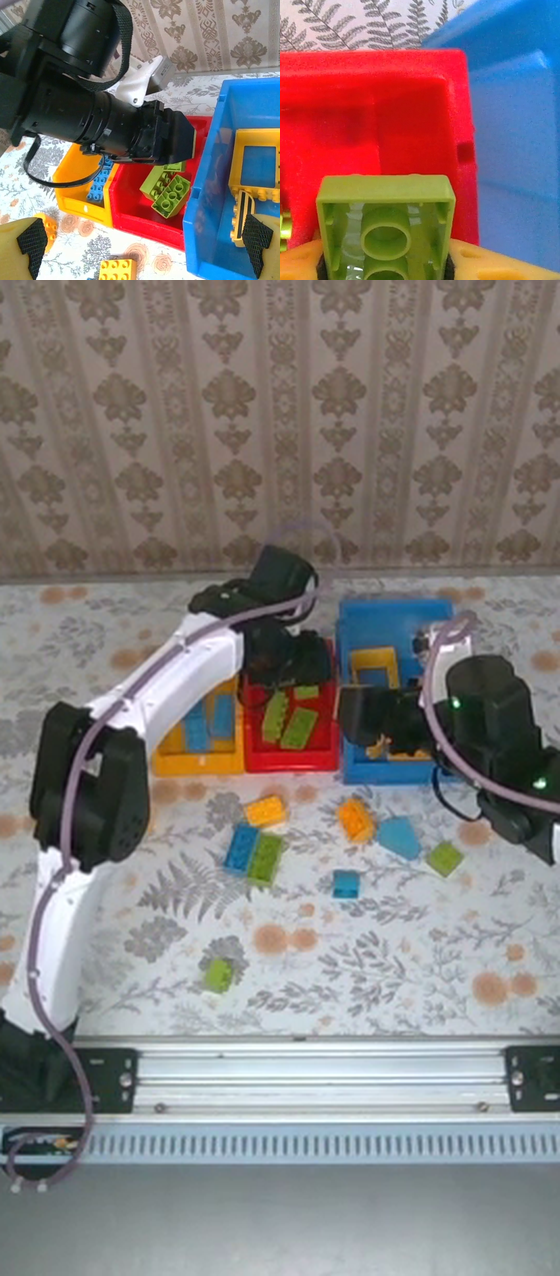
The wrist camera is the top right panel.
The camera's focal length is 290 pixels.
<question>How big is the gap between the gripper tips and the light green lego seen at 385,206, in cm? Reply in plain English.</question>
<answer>approx 2.9cm</answer>
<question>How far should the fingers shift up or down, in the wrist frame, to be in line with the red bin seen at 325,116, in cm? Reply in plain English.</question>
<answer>That's 1.8cm up, gripper frame.</answer>
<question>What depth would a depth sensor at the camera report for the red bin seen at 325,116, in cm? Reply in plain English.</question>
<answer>About 15.7cm from the camera.</answer>
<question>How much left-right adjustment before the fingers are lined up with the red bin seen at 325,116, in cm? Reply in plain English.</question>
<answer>I'd say 3.1cm left.</answer>
